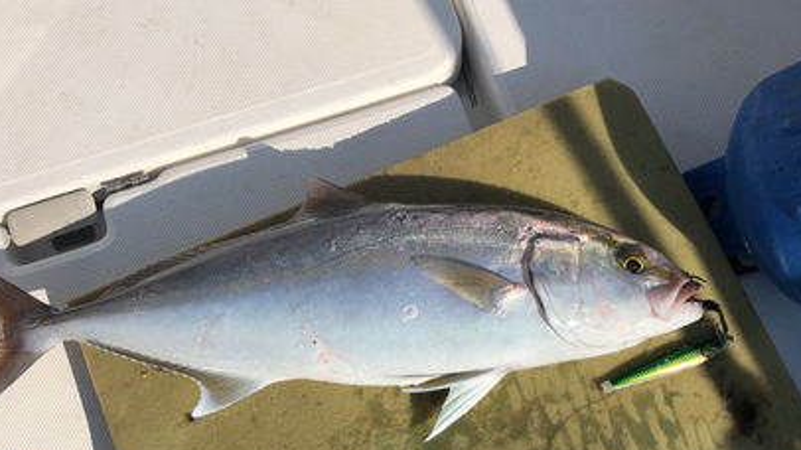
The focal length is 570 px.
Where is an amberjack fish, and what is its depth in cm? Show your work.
Location: (358, 302)
Opposite edges: (2, 332), (695, 285)
Size in the image = sqrt((695 - 2)^2 + (332 - 285)^2) = 695 px
True size: about 56.2 cm
Distance from the camera = focal length * true size / size in the image = 570 * 56.2 / 695 = 46.1 cm
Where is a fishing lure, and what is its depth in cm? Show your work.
Location: (671, 362)
Opposite edges: (602, 389), (732, 338)
Size in the image = sqrt((732 - 602)^2 + (389 - 338)^2) = 140 px
True size: about 12.2 cm
Distance from the camera = focal length * true size / size in the image = 570 * 12.2 / 140 = 49.7 cm
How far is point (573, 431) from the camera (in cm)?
51.4
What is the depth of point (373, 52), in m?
0.605
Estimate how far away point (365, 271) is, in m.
0.460
